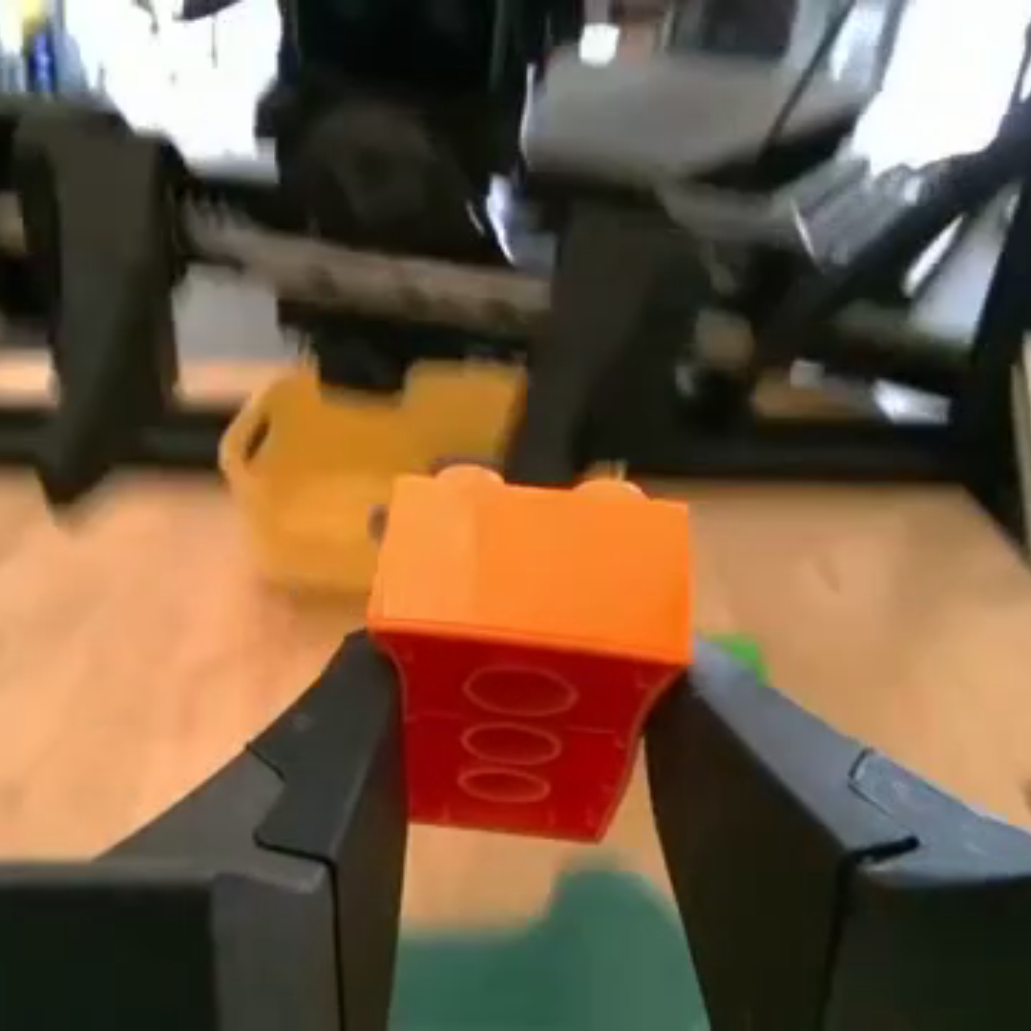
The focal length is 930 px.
Give the depth of the orange block relative to the camera. Reply in plain English. The camera is separated from the orange block by 9.3 centimeters.
Jaw opening for the orange block? Reply in plain English. A gripper closing on the orange block needs an opening of about 3.0 centimeters.
